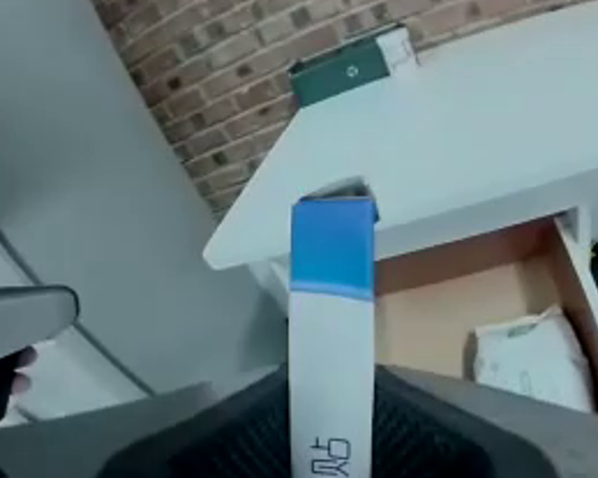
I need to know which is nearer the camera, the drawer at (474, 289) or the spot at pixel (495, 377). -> spot at pixel (495, 377)
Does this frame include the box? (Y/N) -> Y
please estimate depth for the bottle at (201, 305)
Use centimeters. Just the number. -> not in this picture
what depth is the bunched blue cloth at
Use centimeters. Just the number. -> not in view
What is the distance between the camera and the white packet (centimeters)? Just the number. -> 33.7
